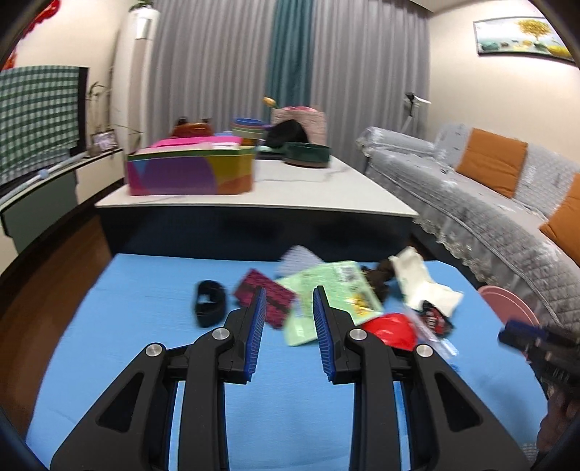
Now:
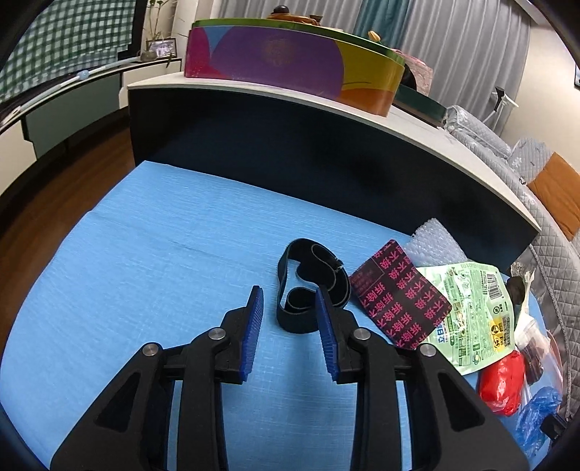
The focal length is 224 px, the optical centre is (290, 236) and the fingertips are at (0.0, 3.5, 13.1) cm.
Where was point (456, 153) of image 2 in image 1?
[316, 194]
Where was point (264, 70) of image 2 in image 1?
[172, 185]
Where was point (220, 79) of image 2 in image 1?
[149, 196]
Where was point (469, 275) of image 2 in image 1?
[320, 273]
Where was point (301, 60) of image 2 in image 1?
[189, 175]
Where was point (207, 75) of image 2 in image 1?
[141, 194]
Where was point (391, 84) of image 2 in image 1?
[247, 169]
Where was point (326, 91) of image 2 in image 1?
[209, 190]
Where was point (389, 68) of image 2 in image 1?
[241, 161]
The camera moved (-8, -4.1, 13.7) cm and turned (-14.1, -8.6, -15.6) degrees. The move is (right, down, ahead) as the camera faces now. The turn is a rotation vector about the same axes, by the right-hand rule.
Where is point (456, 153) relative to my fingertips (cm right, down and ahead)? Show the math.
In image 1: (316, 194)
Lens distortion: too large to triangulate
Depth by eye ≈ 21.3 cm
Right of the camera ≈ 21.4 cm
Down from the camera ≈ -10.6 cm
Offset = (right, down, depth) - fingertips = (21.4, -10.6, 21.3) - (0.0, 3.5, 13.1) = (21.4, -14.1, 8.2) cm
If I closed now, would that point be between the fingertips? no
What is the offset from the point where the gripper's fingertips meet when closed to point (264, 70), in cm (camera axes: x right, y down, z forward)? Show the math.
In image 1: (172, 185)
Lens distortion: too large to triangulate
Depth by eye ≈ 17.5 cm
Right of the camera ≈ -2.6 cm
Down from the camera ≈ -16.4 cm
Offset = (right, down, depth) - fingertips = (-2.6, -16.4, 17.5) - (0.0, 3.5, 13.1) = (-2.6, -19.9, 4.4) cm
If I closed now, would that point be between the fingertips? no
